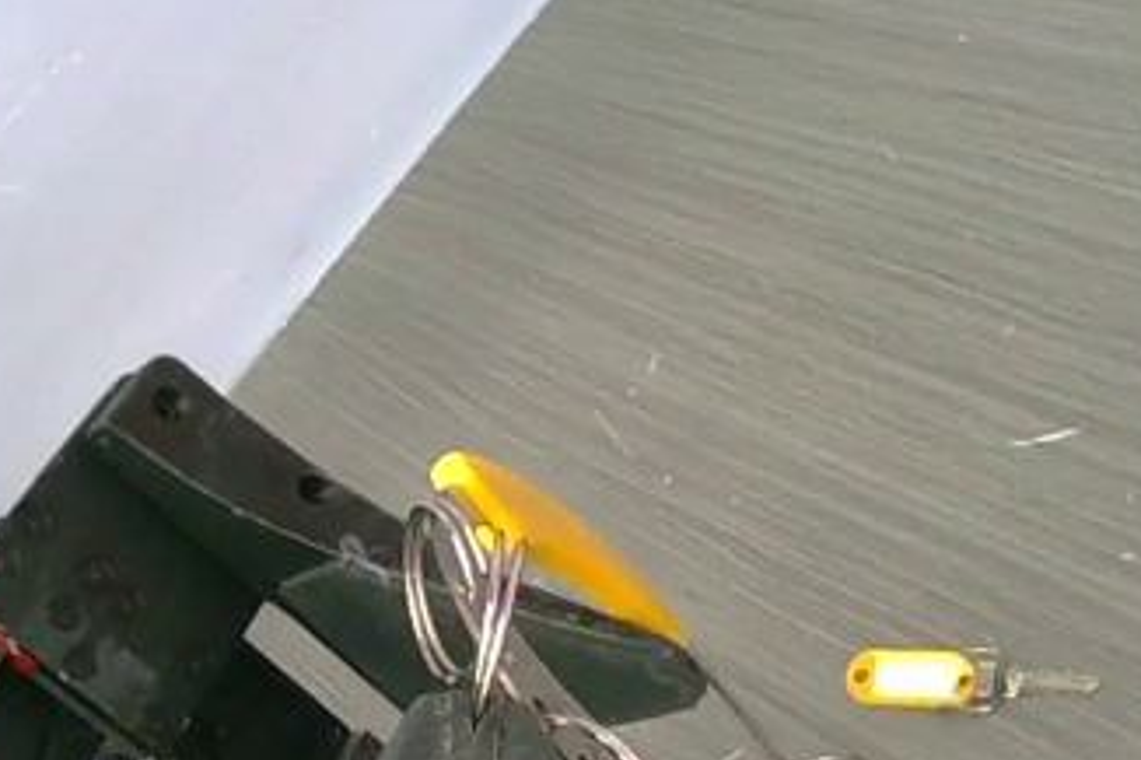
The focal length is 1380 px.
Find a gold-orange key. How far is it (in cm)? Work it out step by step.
Position in the image: (911, 681)
Opposite edges: (845, 681), (1100, 681)
Size in the image = 1100 - 845 = 255 px
Physical size ≈ 9.0 cm
Distance from the camera = focal length * physical size / size in the image = 1380 * 9.0 / 255 = 48.7 cm
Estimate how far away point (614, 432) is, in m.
0.642
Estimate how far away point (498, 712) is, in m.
0.138
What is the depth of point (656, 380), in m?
0.645
